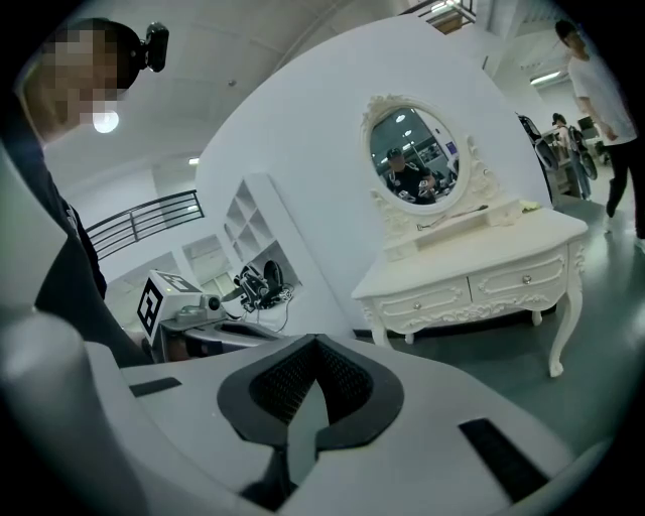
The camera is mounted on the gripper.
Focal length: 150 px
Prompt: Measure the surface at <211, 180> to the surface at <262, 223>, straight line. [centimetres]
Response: 161.2

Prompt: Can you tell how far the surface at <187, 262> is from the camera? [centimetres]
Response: 224.5

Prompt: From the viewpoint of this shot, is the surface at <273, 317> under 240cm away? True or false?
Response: true

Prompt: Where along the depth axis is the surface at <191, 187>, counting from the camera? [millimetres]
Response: 2720

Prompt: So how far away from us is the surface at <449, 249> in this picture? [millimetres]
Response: 546

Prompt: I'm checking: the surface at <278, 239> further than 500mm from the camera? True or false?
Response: true

